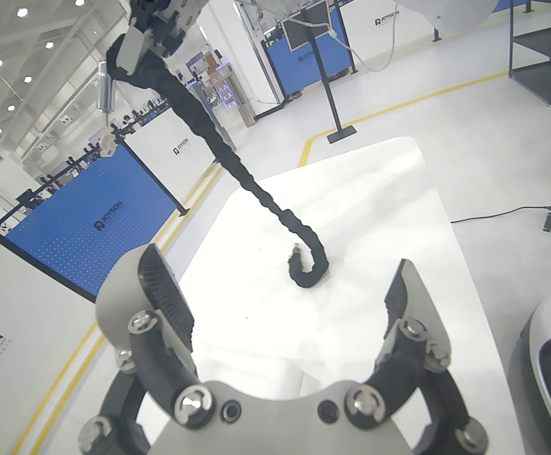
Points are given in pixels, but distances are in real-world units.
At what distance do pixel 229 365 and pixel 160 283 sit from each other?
0.945 feet

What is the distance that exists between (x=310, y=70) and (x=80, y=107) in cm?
465.2

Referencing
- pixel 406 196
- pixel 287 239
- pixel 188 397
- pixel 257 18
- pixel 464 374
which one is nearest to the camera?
pixel 188 397

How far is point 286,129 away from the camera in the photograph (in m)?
3.495

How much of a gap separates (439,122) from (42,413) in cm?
396.5

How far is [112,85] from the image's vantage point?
268mm

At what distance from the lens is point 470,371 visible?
214 mm

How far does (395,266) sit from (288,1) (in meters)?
5.440

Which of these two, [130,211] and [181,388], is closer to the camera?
[181,388]

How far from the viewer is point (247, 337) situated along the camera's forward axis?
0.369 m

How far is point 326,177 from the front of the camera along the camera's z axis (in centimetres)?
63.1

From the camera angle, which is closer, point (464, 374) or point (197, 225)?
point (464, 374)

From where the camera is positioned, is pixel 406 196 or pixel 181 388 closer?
pixel 181 388

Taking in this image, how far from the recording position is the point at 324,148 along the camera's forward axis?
8.119ft

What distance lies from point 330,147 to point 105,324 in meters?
2.573

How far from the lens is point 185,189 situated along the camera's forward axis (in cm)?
341.0

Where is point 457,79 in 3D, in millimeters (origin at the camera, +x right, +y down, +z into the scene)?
(1747, -1429, 2181)

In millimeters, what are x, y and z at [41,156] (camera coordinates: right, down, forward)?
(-5073, -1556, 4916)

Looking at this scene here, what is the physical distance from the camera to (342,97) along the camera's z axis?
3351mm

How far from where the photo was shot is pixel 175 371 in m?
0.066

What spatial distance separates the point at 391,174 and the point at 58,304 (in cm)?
263.9

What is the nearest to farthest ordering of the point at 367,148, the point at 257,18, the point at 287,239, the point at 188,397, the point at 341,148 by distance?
the point at 188,397
the point at 287,239
the point at 367,148
the point at 341,148
the point at 257,18

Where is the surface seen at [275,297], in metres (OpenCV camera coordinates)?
(0.001, 0.124, 0.407)
